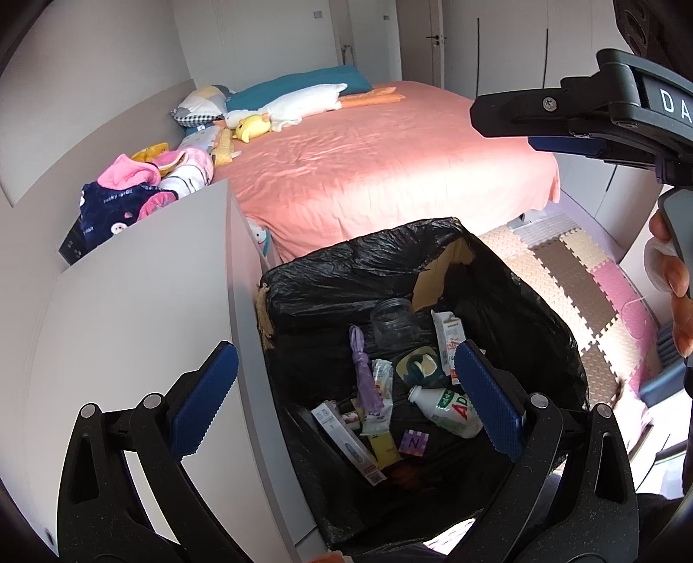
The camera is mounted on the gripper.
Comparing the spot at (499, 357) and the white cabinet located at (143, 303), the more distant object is the spot at (499, 357).
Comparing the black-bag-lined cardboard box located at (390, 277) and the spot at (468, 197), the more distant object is the spot at (468, 197).
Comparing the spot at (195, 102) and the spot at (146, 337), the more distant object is the spot at (195, 102).
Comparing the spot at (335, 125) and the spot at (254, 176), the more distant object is the spot at (335, 125).
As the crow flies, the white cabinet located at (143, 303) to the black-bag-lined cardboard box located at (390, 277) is 36.4 cm.
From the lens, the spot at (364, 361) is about 45.2 cm away.
